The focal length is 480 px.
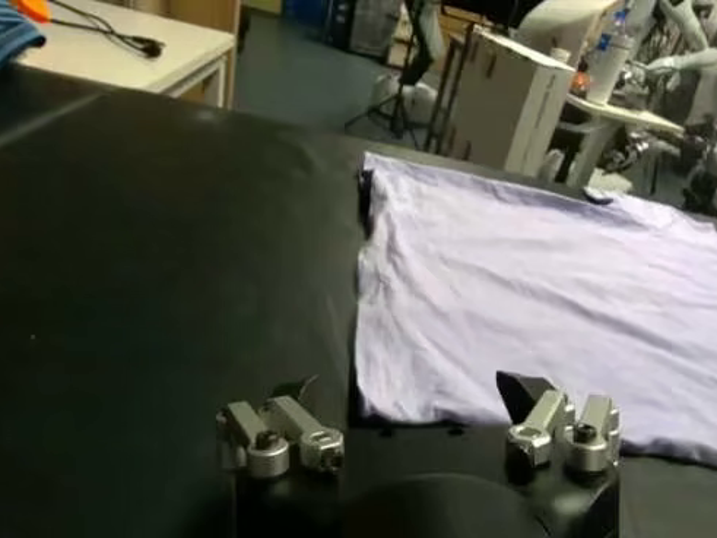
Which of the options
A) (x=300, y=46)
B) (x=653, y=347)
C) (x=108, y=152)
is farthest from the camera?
(x=300, y=46)

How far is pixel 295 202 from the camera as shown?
0.46m

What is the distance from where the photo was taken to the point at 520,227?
0.51 m

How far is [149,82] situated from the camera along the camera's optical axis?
69.0 centimetres

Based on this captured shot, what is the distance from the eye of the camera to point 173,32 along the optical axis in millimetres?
989

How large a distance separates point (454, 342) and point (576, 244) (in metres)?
0.26

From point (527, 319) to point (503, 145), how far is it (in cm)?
117.3

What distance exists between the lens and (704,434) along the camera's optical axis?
28.2 centimetres

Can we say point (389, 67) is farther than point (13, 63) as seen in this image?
Yes

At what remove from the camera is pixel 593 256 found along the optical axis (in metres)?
0.48

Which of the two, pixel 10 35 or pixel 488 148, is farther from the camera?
pixel 488 148

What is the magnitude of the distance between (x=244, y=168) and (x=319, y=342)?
262 millimetres

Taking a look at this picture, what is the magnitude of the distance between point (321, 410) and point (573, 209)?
45.6 centimetres

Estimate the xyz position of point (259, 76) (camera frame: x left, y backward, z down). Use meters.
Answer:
(0.823, -4.069, -1.601)

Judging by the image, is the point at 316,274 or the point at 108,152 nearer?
the point at 316,274

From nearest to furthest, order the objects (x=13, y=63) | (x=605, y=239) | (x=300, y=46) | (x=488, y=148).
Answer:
1. (x=605, y=239)
2. (x=13, y=63)
3. (x=488, y=148)
4. (x=300, y=46)

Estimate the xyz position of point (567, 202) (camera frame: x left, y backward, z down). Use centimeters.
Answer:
(-26.0, -57.9, -8.3)

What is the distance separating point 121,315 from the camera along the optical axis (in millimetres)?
284

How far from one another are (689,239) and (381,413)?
1.836ft

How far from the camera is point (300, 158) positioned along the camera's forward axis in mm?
549

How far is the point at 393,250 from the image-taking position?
15.59 inches

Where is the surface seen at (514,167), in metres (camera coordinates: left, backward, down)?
(-0.459, -1.379, -0.297)

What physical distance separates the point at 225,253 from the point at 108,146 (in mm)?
206
